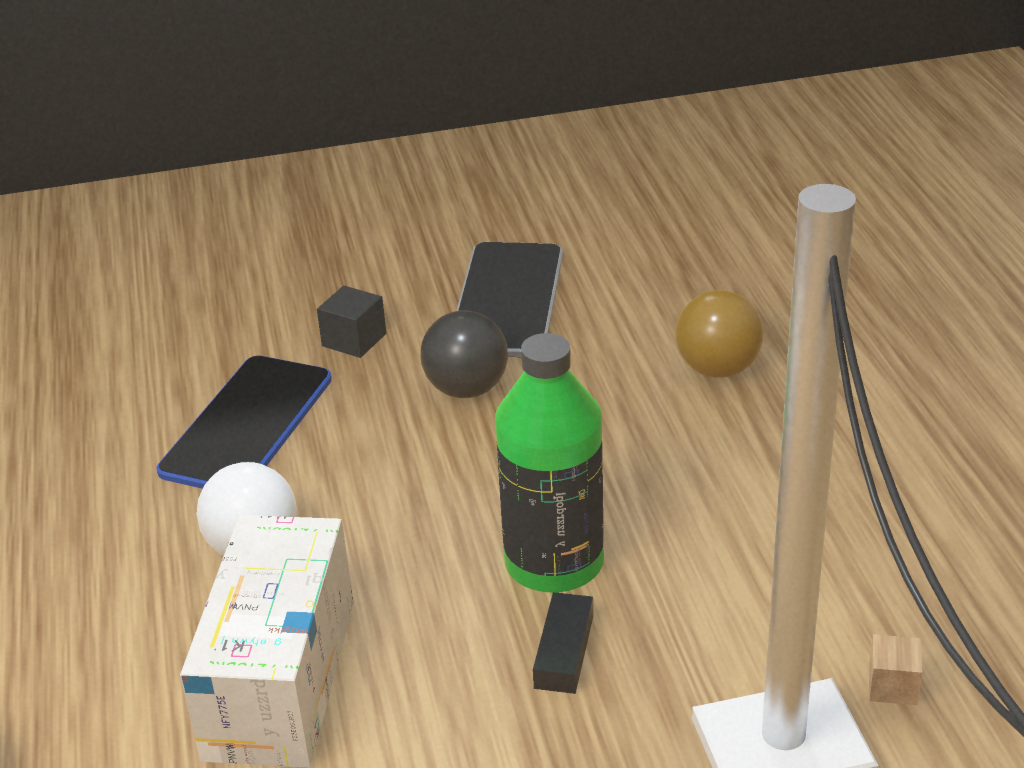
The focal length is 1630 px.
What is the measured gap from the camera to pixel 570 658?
3.280ft

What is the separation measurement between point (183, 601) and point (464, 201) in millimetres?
541

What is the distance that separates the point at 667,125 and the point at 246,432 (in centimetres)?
58.9

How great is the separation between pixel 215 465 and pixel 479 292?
0.939 ft

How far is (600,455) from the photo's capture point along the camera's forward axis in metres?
1.032

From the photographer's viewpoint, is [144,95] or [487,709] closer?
[487,709]

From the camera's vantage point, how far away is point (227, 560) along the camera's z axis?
0.999 meters

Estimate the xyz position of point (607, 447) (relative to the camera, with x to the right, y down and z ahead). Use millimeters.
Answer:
(70, 46, 1191)

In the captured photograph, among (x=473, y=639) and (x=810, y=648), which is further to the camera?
(x=473, y=639)

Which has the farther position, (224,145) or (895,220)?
(224,145)

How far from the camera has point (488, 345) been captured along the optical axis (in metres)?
1.209

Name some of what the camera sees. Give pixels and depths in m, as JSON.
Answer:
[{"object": "cube", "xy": [895, 669], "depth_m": 0.966}]

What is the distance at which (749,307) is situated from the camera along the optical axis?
48.20 inches

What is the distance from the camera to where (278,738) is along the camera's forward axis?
94.8 cm

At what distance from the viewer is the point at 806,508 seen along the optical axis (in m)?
0.828

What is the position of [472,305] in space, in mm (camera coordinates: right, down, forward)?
(-32, -64, 1334)

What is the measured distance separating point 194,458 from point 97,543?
98 millimetres

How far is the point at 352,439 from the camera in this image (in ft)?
3.976
